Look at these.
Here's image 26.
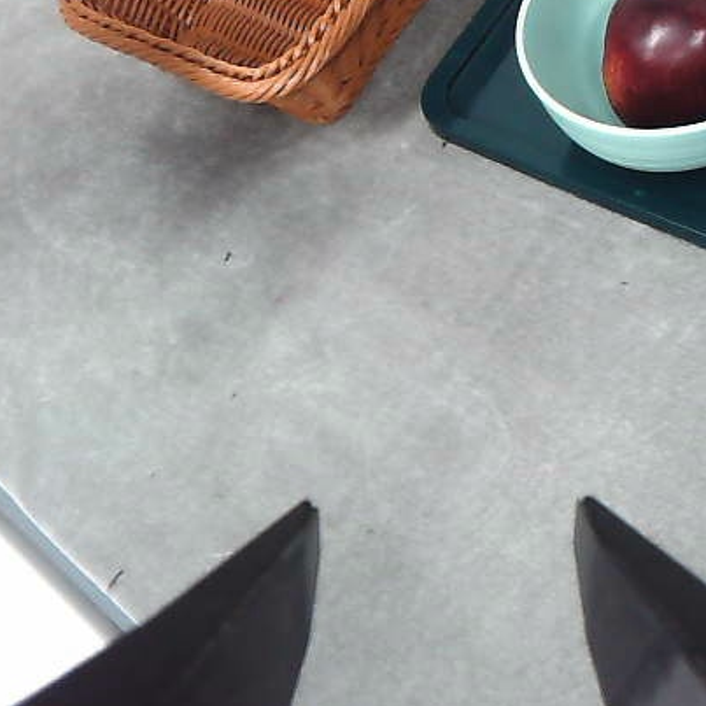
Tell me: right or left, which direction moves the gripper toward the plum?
right

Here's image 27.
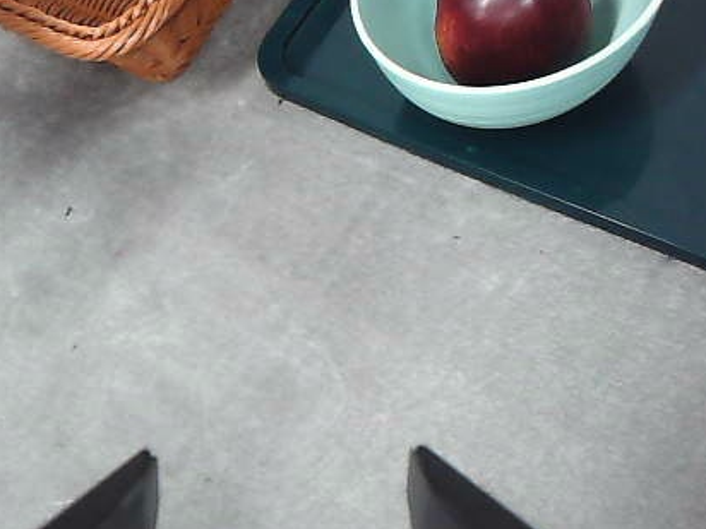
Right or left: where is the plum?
right

